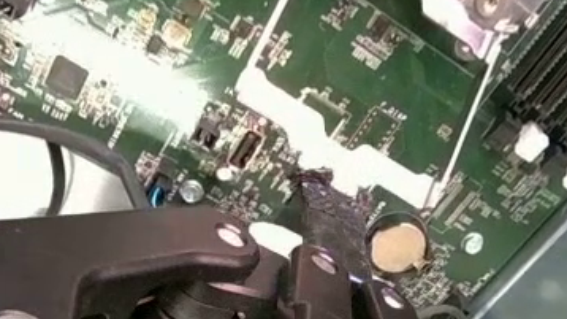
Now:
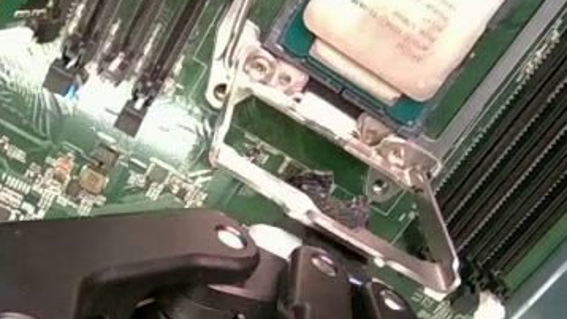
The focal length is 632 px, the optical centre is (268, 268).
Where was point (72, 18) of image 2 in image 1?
out of view
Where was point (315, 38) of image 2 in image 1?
out of view
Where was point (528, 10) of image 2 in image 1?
out of view
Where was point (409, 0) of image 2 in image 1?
out of view
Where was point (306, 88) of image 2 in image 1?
out of view
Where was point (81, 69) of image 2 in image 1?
out of view
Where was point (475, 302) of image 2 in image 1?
out of view
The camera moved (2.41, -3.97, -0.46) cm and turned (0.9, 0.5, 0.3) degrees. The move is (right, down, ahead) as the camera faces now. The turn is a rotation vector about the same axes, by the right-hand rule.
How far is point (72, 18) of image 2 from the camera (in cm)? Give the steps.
Same point in image 1: out of view, so can't triangulate
Estimated depth ≈ 16.5 cm
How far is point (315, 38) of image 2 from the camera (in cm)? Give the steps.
Same point in image 1: out of view, so can't triangulate
Estimated depth ≈ 16.8 cm
